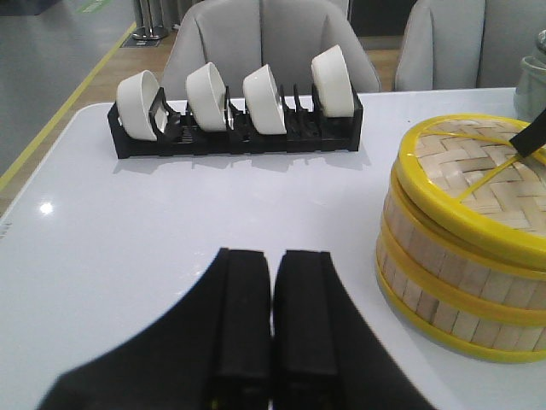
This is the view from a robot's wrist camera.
Q1. Could you estimate how far pixel (255,199) is from the camera (m)?
A1. 0.605

Q2. Pixel (255,199) to pixel (455,363), how far (m)?
A2. 0.323

Q3. Could you tell me how far apart pixel (439,127) and pixel (165,245) really are (m)?
A3. 0.354

